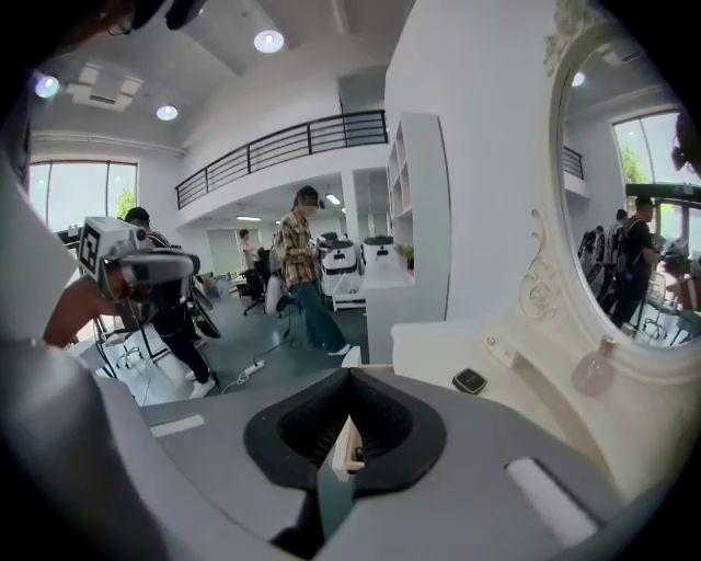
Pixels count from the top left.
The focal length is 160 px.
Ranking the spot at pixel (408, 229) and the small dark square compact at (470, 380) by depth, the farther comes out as the spot at pixel (408, 229).
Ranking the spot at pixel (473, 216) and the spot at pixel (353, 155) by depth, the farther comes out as the spot at pixel (353, 155).
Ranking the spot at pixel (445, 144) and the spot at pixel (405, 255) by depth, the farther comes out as the spot at pixel (405, 255).
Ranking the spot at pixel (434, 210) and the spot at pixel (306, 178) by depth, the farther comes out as the spot at pixel (306, 178).
